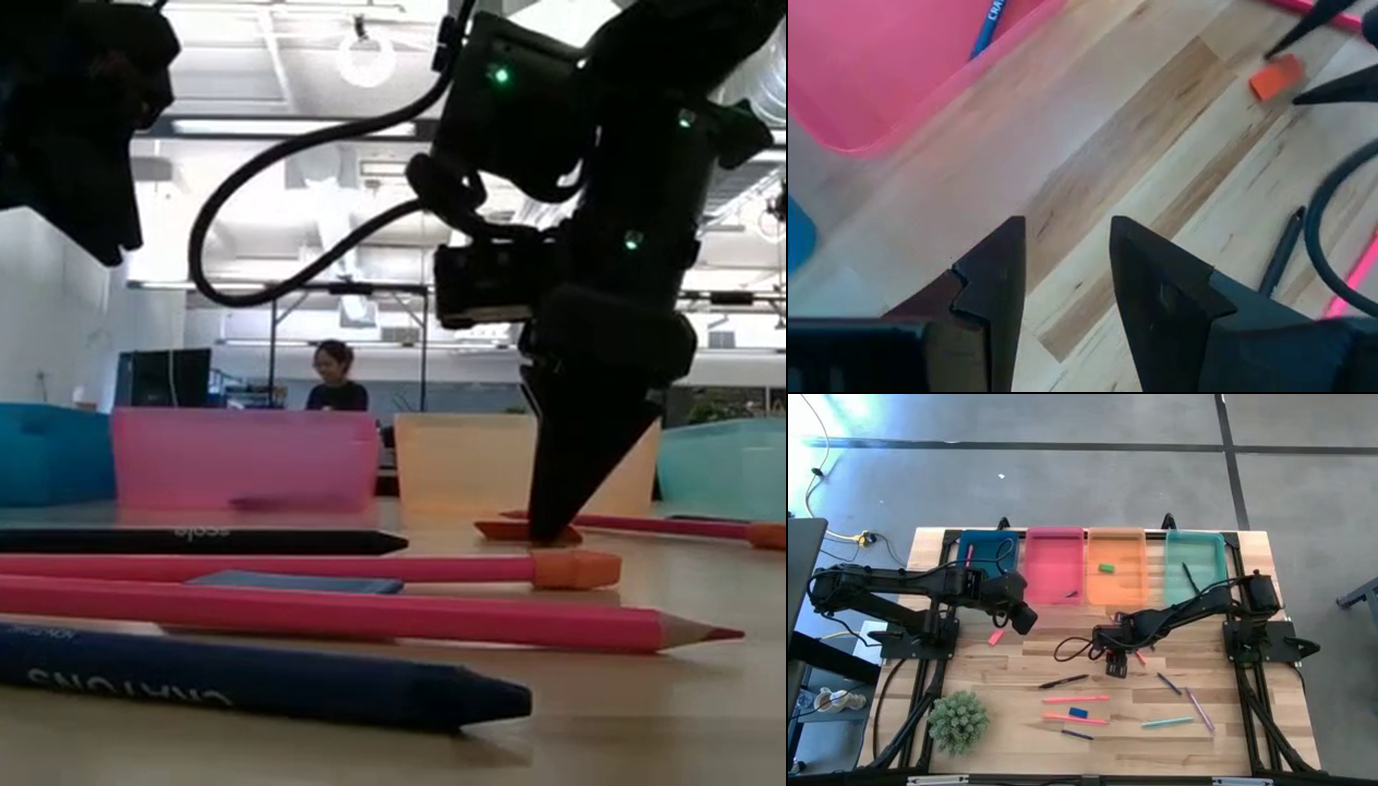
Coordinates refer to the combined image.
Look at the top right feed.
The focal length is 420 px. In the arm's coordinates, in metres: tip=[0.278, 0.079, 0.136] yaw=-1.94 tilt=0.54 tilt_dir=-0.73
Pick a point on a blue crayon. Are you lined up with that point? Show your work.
Blue crayon: at (993, 11)
Spot straight below the gripper: (1003, 234)
Gap right in the image ≈ -0.009 m
Gap up in the image ≈ 0.139 m
Image right, in the arm's axes = (cos(yaw), sin(yaw)) = (cos(-1.94), sin(-1.94)) = (-0.361, -0.933)
Image up, in the arm's axes = (-sin(yaw), cos(yaw)) = (0.933, -0.361)
Move = gap right × image right + gap up × image up = -0.009 × (-0.361, -0.933) + 0.139 × (0.933, -0.361) = (0.133, -0.042) m
Goal = tip + move = (0.278, 0.079) + (0.133, -0.042) = (0.411, 0.037) m
Distance to move = √(0.133² + (-0.042)²) = 0.139 m
Lined up (within 0.02 m)? 0.139 ≥ 0.02, so no
